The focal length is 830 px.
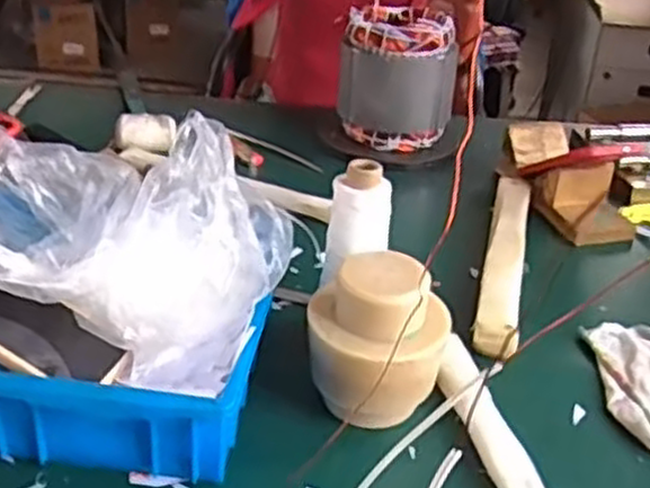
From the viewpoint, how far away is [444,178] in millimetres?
1191

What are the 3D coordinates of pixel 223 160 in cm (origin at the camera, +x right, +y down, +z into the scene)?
(-7.8, -6.4, 64.2)

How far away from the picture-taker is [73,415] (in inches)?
23.53

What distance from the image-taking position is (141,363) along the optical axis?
640mm

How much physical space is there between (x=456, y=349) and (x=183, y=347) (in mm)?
248

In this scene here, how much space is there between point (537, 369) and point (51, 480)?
426 mm

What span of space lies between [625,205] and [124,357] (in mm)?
686

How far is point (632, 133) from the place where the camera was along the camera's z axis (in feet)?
3.94

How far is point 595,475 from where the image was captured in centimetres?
64.4

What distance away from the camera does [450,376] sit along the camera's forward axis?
2.323ft

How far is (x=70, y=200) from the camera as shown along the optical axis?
2.366 ft

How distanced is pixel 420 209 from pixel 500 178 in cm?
19.1

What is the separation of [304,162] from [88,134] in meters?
0.35

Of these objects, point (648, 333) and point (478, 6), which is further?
point (478, 6)

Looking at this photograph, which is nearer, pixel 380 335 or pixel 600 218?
pixel 380 335

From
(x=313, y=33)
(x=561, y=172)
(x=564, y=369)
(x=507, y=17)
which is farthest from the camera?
(x=507, y=17)

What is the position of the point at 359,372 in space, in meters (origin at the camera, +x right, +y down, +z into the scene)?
(0.027, 0.098, 0.630)

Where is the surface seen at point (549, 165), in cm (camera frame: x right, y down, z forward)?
(27.6, -9.7, 101.6)

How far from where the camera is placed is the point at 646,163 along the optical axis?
1112mm

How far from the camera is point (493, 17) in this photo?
2.59 metres

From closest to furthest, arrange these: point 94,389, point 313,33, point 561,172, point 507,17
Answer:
point 94,389
point 561,172
point 313,33
point 507,17

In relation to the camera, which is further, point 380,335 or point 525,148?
point 525,148

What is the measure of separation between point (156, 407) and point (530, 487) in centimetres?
28.1
